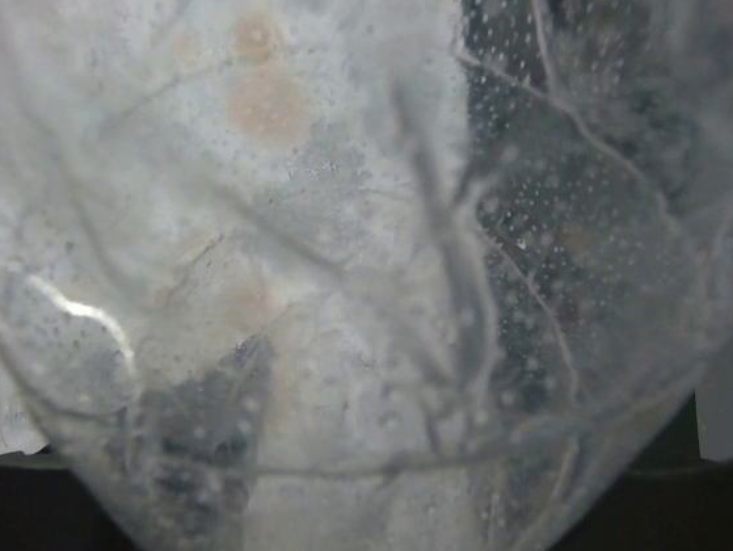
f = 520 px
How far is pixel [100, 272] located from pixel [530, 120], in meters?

0.238

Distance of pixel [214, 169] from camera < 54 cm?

yes

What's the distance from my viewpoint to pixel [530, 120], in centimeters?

28.6

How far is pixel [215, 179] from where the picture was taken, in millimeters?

264

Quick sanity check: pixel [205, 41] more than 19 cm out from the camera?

yes

